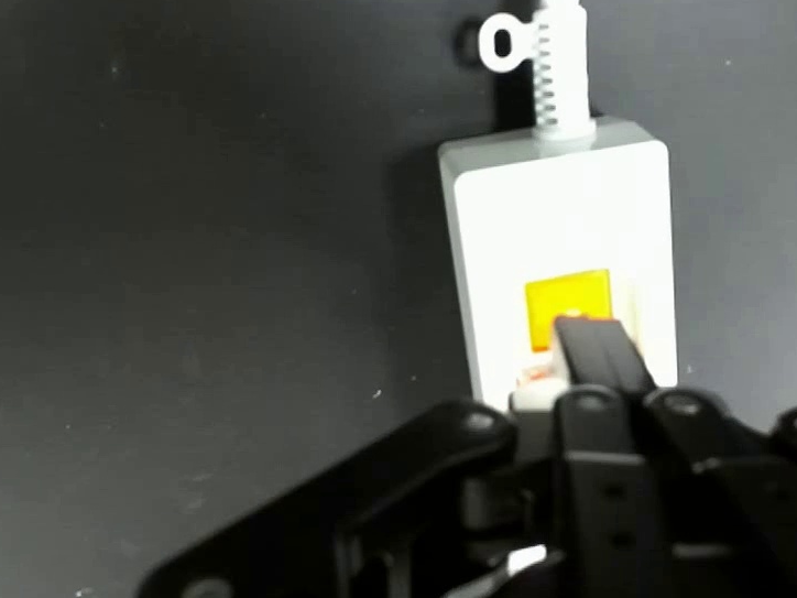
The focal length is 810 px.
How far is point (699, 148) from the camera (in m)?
0.221
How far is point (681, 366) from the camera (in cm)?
24.5
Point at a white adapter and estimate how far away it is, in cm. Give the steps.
Pixel: (557, 203)
Opposite edges: (456, 276), (672, 246)
Apparent span = sqrt((672 - 456)**2 + (276 - 246)**2) = 218 px
Real span ~ 5.1 cm
Depth = focal length * real span / apparent span = 810 * 5.1 / 218 = 18.9 cm
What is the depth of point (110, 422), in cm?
22.9
